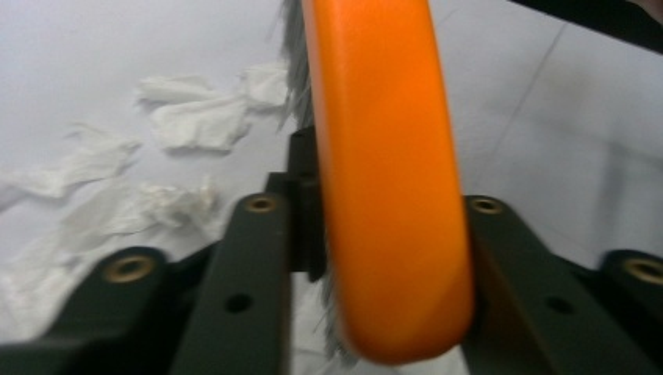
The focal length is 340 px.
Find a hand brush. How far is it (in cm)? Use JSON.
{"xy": [365, 75], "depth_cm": 7.5}
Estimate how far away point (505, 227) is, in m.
0.074
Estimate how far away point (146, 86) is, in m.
0.211
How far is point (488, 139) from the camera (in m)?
0.221
